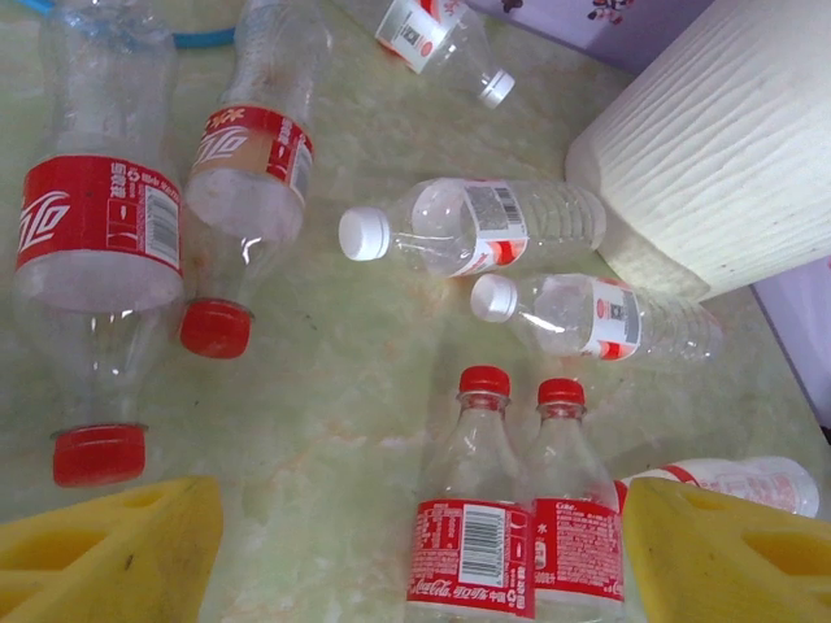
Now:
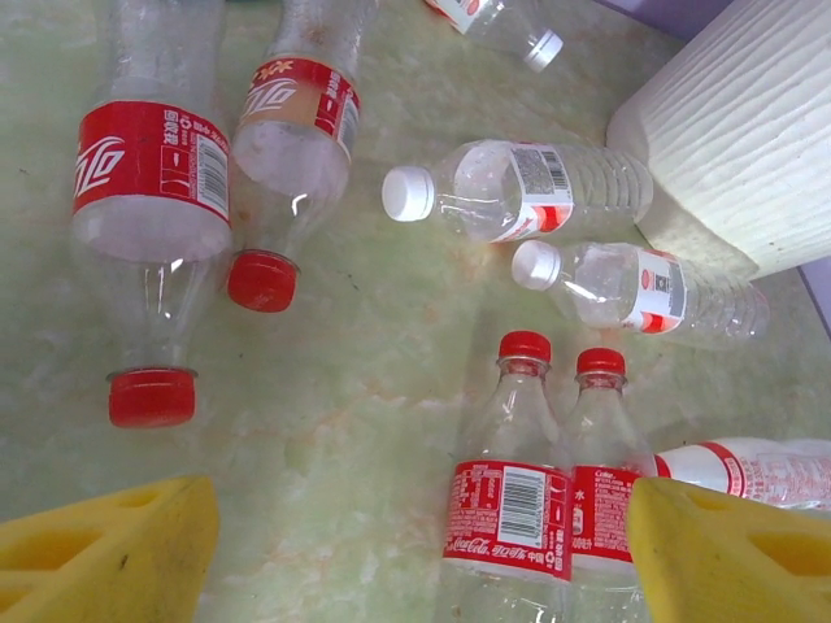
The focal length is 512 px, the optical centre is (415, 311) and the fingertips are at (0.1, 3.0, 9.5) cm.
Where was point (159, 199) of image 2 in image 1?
[105, 253]
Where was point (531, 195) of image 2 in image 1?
[485, 231]
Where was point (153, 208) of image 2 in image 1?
[99, 261]
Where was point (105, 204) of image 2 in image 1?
[50, 259]
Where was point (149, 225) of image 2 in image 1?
[96, 278]
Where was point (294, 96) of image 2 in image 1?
[245, 144]
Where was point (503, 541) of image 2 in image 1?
[464, 582]
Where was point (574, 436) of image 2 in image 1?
[535, 469]
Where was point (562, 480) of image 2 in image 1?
[522, 516]
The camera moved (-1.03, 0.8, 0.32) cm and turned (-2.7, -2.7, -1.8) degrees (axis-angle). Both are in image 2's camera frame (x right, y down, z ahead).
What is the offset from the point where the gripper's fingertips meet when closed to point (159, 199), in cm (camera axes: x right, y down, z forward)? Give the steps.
Match in image 1: (105, 253)
Lens distortion: small
With the camera's turn undone = (105, 253) rotated by (2.7, 2.7, 1.8) degrees = (137, 221)
Shift in x = 137 - 159 = -22 px
Pixels from centre = 137 - 415 = -278 px
Depth = (focal length * move right - pixels from centre * move ahead) / shift = (512 * (-1.03) - (-278) * 0.32) / (-22) = (-527.36 - (-88.96)) / (-22) = -438.4 / (-22) = 19.9 cm
Right of the camera: about -10.1 cm
Down from the camera: about -4.4 cm
Offset = (right, down, depth) - fingertips = (-10.1, -4.4, 19.9) - (0.1, 3.0, 9.5) = (-10.2, -7.4, 10.4) cm
Between the fingers? no
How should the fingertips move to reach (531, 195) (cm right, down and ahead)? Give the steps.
Match in image 1: (485, 231)
Lens distortion: small
With the camera's turn undone = (485, 231) rotated by (2.7, 2.7, 1.8) degrees = (513, 208)
Shift in x = 513 - 531 = -18 px
Pixels from centre = 513 - 415 = 98 px
Depth = (focal length * move right - pixels from centre * move ahead) / shift = (512 * (-1.03) - 98 * 0.32) / (-18) = (-527.36 - 31.36) / (-18) = -558.72 / (-18) = 31.0 cm
Right of the camera = (x - centre x) * depth / focal length = (531 - 415) * 31.0 / 512 = 7.0 cm
Down from the camera = (y - centre y) * depth / focal length = (195 - 311) * 31.0 / 512 = -7.0 cm
Offset = (right, down, depth) - fingertips = (7.0, -7.0, 31.0) - (0.1, 3.0, 9.5) = (6.9, -10.0, 21.5) cm
Between the fingers? no
